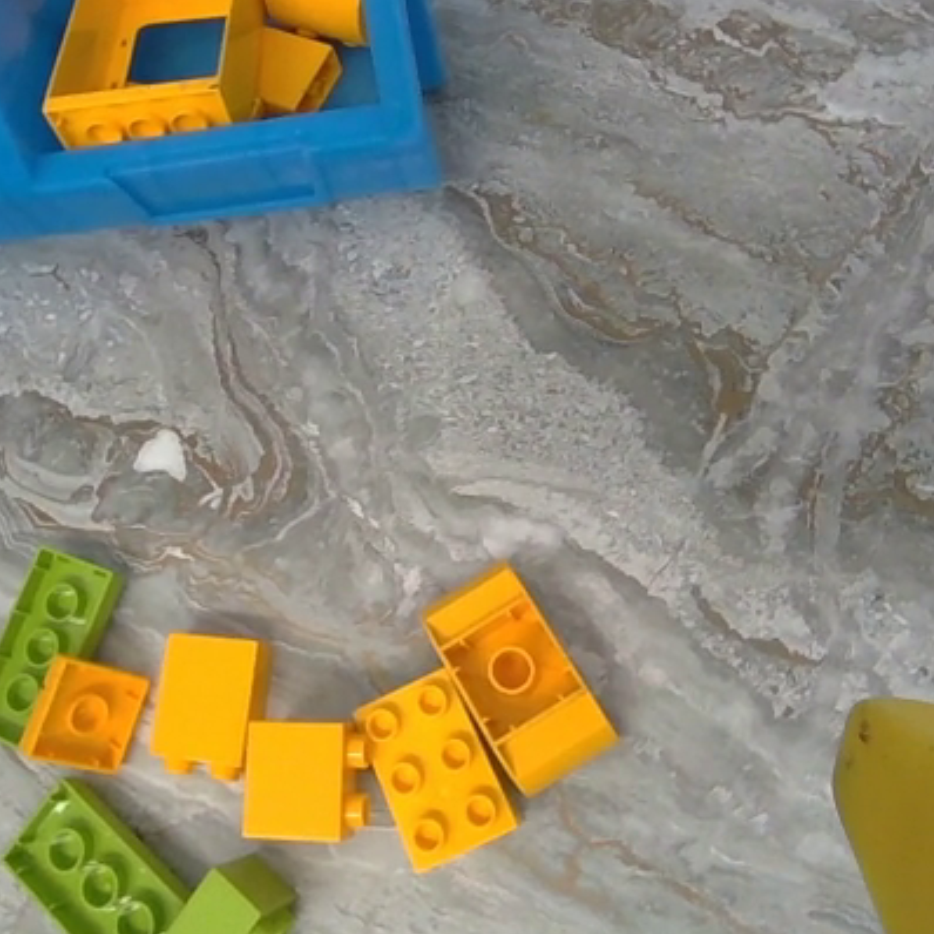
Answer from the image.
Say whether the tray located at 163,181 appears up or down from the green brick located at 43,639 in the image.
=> Up
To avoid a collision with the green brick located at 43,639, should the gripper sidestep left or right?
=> Right
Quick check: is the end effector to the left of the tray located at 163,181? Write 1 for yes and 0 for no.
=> 0
